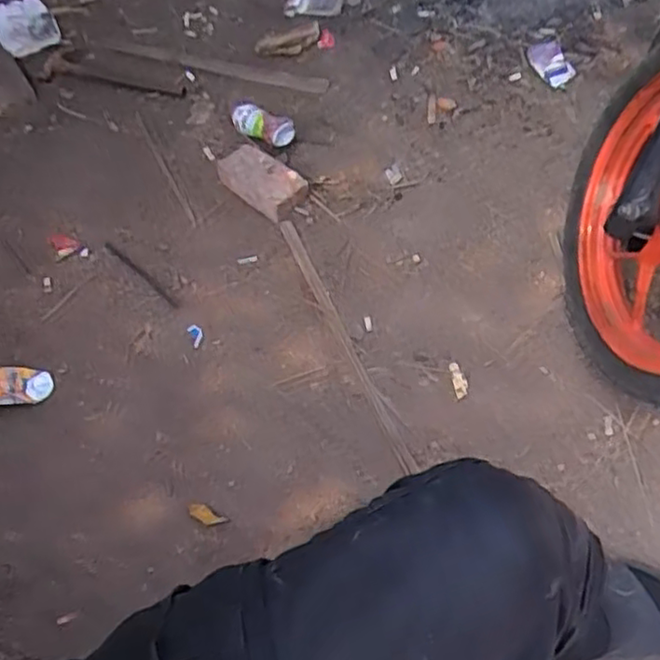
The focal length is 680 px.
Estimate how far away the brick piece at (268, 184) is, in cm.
117.7
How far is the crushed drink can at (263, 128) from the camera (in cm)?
123.2
